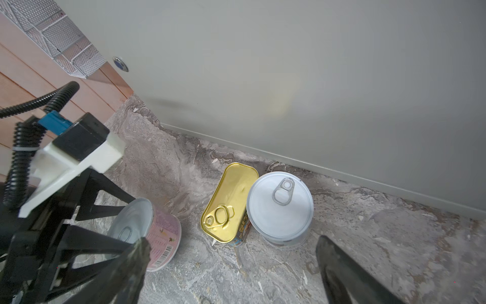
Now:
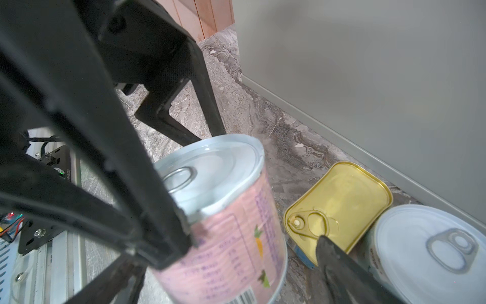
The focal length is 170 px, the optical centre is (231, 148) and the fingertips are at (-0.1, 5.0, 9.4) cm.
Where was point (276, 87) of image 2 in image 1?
[185, 125]
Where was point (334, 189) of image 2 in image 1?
[228, 185]
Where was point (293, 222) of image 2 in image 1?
[207, 222]
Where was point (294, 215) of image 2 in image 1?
[206, 217]
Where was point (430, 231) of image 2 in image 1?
[275, 186]
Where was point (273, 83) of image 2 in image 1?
[182, 123]
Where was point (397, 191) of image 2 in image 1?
[278, 163]
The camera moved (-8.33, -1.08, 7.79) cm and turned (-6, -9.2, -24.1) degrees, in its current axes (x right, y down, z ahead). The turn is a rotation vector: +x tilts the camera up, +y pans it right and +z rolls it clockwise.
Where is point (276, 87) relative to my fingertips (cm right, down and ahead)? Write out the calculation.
In image 1: (185, 125)
Lens distortion: small
Corrected for the turn = (185, 125) rotated by (6, 9.2, 24.1) degrees = (229, 97)
Parallax in x = 229 - 276 = -47 px
Pixels from centre = 229 - 231 = -2 px
Depth = (focal length * move right - pixels from centre * move ahead) / parallax = (170 * (-8.33) - (-2) * 7.79) / (-47) = (-1416.1 - (-15.58)) / (-47) = -1400.52 / (-47) = 29.8 cm
Right of the camera ~ 7.9 cm
Down from the camera ~ -10.1 cm
Offset = (right, down, depth) - fingertips = (7.9, -10.1, 29.8) - (-0.1, 5.0, 9.4) = (8.0, -15.1, 20.4) cm
Between the fingers? no
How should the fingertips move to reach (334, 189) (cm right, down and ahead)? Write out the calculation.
In image 1: (228, 185)
Lens distortion: small
Corrected for the turn = (228, 185) rotated by (6, 9.2, 24.1) degrees = (243, 169)
Parallax in x = 243 - 334 = -91 px
Pixels from centre = 243 - 231 = 12 px
Depth = (focal length * move right - pixels from centre * move ahead) / parallax = (170 * (-8.33) - 12 * 7.79) / (-91) = (-1416.1 - 93.48) / (-91) = -1509.58 / (-91) = 16.6 cm
Right of the camera ~ 10.1 cm
Down from the camera ~ 3.7 cm
Offset = (right, down, depth) - fingertips = (10.1, 3.7, 16.6) - (-0.1, 5.0, 9.4) = (10.2, -1.3, 7.2) cm
Between the fingers? no
